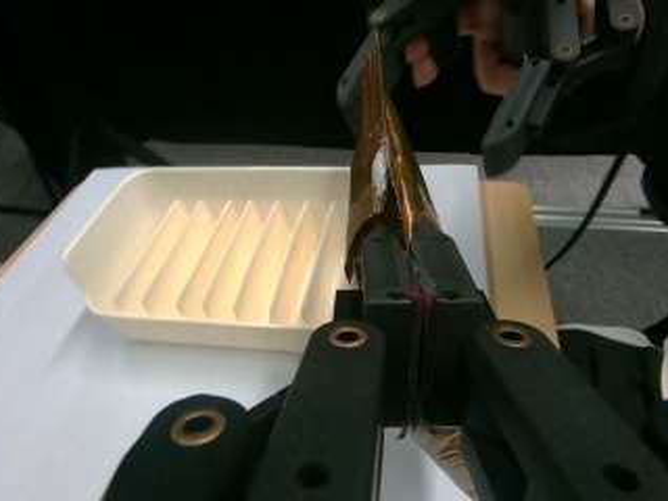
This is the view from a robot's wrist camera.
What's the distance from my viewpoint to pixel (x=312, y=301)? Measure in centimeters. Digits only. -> 34.7
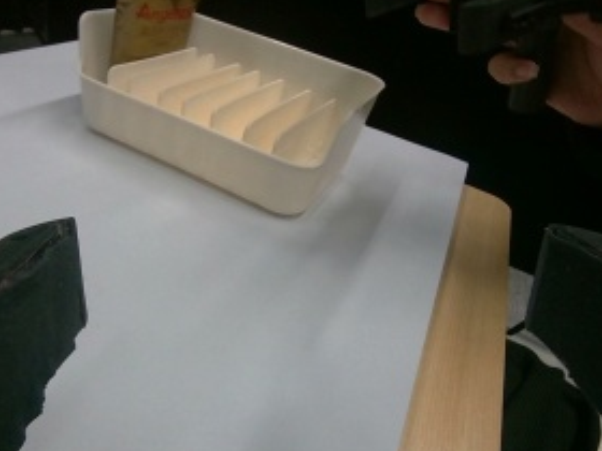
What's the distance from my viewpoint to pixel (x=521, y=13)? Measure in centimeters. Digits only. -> 22.4
